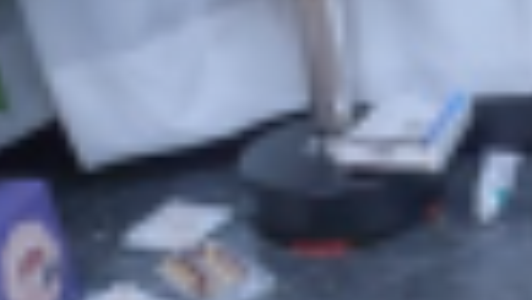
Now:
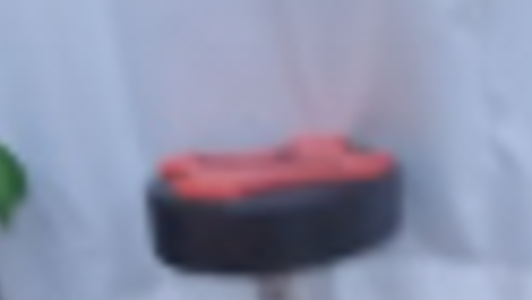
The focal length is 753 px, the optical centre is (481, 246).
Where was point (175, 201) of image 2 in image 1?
out of view
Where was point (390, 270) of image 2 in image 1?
out of view
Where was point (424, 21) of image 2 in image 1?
out of view
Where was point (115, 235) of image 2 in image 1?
out of view
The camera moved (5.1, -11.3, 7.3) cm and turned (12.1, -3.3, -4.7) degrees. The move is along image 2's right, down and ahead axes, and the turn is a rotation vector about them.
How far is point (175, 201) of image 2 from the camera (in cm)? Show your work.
In image 1: out of view, so can't triangulate
Depth by eye ≈ 40.1 cm
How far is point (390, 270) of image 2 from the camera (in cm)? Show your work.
In image 1: out of view, so can't triangulate
Depth by eye ≈ 55.2 cm
